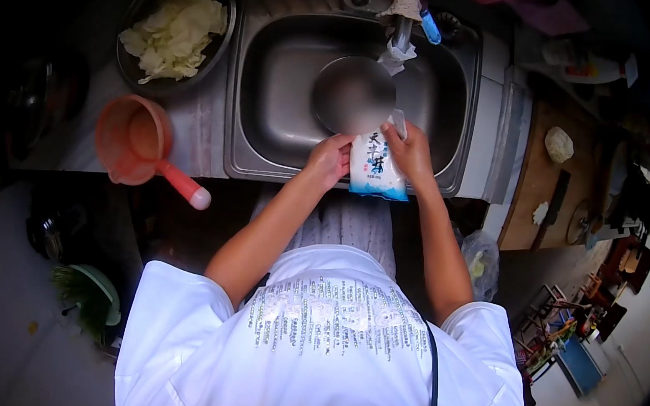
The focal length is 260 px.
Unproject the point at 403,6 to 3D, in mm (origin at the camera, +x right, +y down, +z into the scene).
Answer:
(78, -184, 183)

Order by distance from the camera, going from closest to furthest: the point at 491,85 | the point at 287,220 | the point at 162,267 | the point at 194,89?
1. the point at 162,267
2. the point at 287,220
3. the point at 194,89
4. the point at 491,85

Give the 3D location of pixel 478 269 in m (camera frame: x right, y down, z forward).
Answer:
(0.465, 0.202, 0.661)

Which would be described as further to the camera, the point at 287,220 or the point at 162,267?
the point at 287,220

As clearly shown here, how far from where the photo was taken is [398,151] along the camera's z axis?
38.4 centimetres

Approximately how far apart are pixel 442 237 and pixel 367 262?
0.453 feet

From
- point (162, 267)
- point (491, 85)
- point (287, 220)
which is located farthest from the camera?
point (491, 85)

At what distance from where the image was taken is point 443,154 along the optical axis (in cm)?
55.1

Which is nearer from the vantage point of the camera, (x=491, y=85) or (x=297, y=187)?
(x=297, y=187)

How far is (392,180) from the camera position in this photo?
0.409 meters

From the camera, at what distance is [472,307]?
0.316 meters

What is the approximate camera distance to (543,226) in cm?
59.7

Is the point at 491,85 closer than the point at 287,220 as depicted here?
No

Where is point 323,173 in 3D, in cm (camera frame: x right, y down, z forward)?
(-0.3, -4.5, 39.4)

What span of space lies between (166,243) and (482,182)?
154.0cm

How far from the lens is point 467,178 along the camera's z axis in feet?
1.800

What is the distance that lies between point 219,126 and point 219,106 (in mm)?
42

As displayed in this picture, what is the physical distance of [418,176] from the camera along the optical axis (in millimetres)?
372

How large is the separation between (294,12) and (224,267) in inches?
18.06

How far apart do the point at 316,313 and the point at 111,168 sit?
1.584 ft

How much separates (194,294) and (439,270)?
354 millimetres

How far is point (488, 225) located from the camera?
0.602 meters

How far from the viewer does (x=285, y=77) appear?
0.535 m
